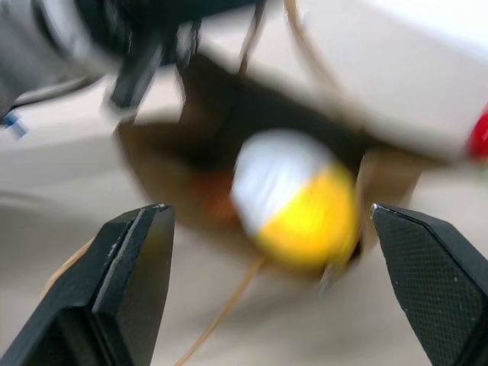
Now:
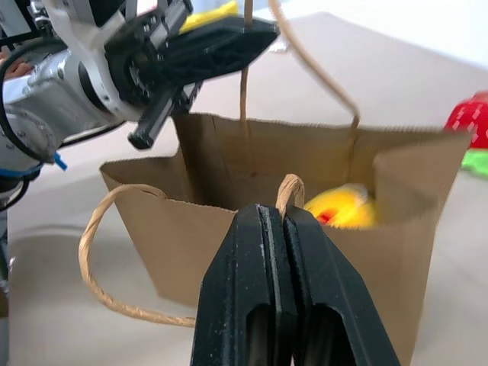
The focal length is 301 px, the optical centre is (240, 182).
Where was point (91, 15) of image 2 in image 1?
out of view
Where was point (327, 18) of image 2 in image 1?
out of view
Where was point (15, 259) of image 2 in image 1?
out of view
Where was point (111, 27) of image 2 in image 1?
out of view
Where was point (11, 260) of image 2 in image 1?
out of view
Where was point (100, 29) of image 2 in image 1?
out of view
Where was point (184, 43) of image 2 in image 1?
out of view
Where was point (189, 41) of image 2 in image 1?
out of view
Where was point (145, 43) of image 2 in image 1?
out of view
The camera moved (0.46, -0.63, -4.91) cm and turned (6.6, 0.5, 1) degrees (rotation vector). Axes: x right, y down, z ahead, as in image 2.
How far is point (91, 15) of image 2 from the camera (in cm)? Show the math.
Match in image 1: out of view, so can't triangulate
Depth ≈ 16.2 cm
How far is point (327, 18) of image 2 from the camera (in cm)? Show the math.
Match in image 1: out of view, so can't triangulate
Depth ≈ 78.6 cm
